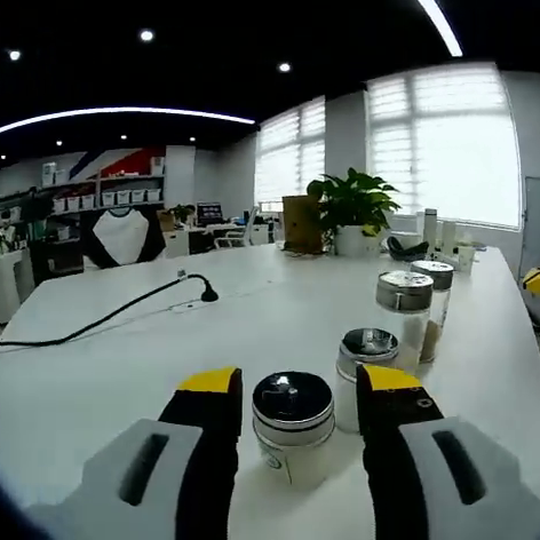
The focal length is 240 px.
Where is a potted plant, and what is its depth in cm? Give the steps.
Pixel: (356, 201)
Opposite edges: (346, 177), (375, 254)
Apparent span = √((375 − 346)² + (254 − 177)²) = 82 px
Physical span ≈ 33.3 cm
Distance from the camera = focal length × physical span ÷ apparent span = 240 × 33.3 ÷ 82 = 97.5 cm
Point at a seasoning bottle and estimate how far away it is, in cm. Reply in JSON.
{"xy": [439, 271], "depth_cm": 23.3}
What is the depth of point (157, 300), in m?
0.458
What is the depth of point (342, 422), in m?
0.166
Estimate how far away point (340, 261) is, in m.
0.879
